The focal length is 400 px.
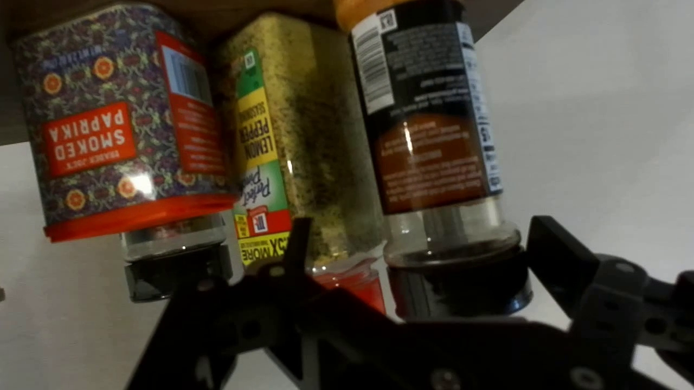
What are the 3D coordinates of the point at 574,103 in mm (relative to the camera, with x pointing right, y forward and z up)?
(260, 460, 106)

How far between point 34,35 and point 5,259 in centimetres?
31.9

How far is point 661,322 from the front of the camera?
113 millimetres

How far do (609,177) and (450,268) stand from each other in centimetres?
43.2

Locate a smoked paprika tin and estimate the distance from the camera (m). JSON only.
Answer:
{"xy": [120, 119], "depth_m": 0.145}

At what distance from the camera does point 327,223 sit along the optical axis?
17.3 centimetres

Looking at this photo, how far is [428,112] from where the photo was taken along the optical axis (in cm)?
14.2

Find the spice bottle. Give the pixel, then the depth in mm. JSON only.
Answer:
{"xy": [428, 124], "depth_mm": 142}

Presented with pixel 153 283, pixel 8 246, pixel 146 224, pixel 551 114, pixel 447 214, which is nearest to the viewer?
pixel 447 214

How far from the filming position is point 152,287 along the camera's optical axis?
206 mm

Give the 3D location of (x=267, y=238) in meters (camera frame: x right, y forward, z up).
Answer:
(-0.036, 0.174, -0.019)

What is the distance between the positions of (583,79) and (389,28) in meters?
0.41

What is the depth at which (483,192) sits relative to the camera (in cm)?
14.2

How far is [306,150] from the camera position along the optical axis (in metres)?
0.17

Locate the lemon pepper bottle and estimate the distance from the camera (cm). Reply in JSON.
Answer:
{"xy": [309, 141], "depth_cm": 17.5}

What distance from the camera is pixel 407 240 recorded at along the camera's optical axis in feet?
0.48

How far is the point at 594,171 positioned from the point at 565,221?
6.8cm

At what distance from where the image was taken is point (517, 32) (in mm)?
445

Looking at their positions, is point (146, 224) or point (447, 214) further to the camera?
point (146, 224)

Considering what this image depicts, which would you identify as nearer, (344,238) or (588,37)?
(344,238)
